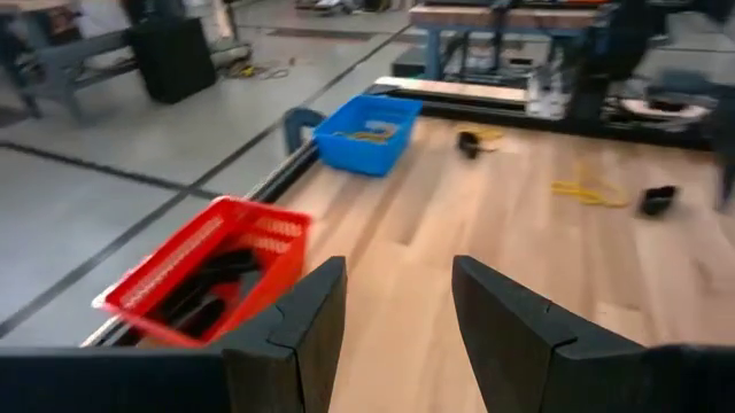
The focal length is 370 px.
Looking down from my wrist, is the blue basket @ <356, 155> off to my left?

Yes

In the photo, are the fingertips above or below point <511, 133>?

Below

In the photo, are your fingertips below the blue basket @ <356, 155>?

Yes

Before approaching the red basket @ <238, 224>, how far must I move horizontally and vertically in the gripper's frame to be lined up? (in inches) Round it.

left: 6, down: 4

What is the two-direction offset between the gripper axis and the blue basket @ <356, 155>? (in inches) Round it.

left: 1, down: 2

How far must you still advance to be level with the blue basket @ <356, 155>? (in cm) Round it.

39

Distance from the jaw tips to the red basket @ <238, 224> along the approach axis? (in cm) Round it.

26

